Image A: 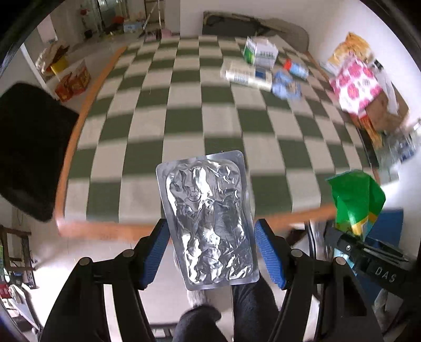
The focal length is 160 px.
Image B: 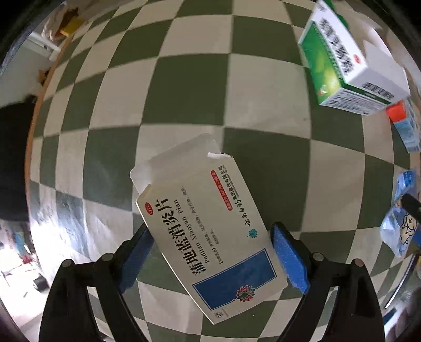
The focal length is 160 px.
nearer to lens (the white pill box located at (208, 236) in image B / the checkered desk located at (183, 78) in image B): the white pill box
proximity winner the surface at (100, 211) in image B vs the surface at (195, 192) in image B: the surface at (195, 192) in image B
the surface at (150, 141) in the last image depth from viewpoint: 14.3 centimeters
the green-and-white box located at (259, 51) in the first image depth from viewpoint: 34.9 centimeters
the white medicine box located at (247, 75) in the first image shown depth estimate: 34.3 centimeters
